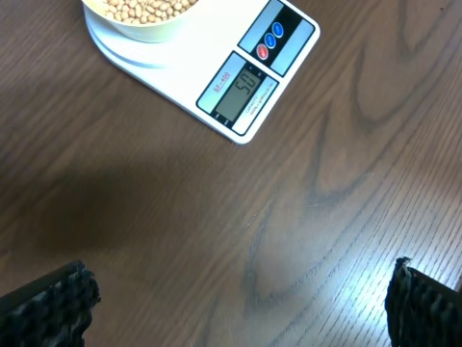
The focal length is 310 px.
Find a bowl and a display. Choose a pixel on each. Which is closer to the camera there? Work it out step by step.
Bowl: pixel (152, 33), depth ≈ 26.3 cm
Display: pixel (244, 86), depth ≈ 30.3 cm
Comparison: 26.3 < 30.3
Answer: bowl
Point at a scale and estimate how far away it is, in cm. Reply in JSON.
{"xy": [220, 70], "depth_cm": 30.1}
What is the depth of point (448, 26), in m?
0.346
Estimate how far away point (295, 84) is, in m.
0.325
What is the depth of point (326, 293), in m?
0.292
